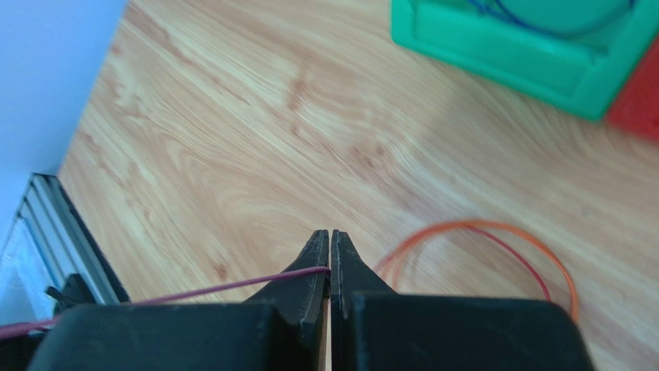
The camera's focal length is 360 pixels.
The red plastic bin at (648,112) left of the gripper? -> No
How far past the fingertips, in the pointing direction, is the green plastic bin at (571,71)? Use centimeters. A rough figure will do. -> That'd be 6 cm.
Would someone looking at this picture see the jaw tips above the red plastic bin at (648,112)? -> No.
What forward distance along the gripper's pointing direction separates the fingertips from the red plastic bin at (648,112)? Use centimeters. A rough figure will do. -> Approximately 4 cm.
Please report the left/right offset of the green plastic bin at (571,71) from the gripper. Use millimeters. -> 108 mm right or so.
